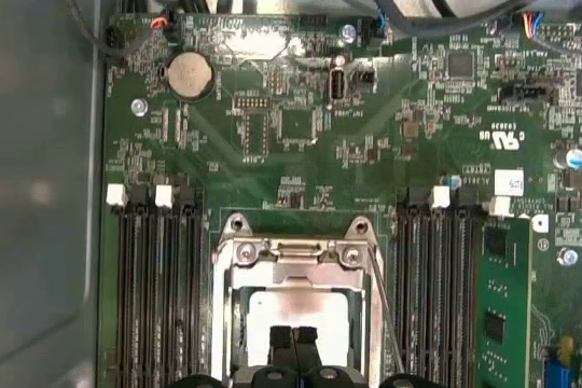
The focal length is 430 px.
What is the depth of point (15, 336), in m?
0.137
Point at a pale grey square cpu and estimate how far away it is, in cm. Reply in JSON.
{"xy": [294, 307], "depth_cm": 18.4}
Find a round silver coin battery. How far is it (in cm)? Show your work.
Location: (189, 77)
Endpoints: (174, 57), (204, 91)
Size in pixels = sqrt((204 - 174)**2 + (91 - 57)**2) = 45 px
Physical size ~ 2.0 cm
Distance = focal length * physical size / size in pixels = 430 * 2.0 / 45 = 19.1 cm
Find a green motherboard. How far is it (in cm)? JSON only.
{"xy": [294, 132], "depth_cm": 19.4}
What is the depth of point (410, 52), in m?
0.194
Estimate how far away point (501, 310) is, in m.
0.169
